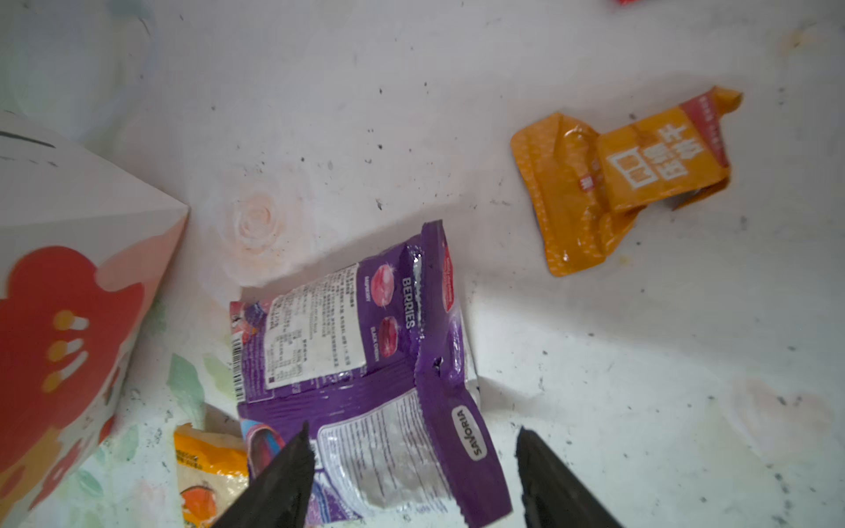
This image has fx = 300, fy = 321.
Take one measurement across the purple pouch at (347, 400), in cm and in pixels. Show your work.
Physical span ≈ 12.0 cm
Opposite edges: (241, 427), (465, 372)
Span in pixels = √((465 − 241)² + (427 − 372)²) = 231 px
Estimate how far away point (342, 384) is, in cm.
13.3
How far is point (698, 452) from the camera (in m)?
0.136
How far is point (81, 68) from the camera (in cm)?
23.3
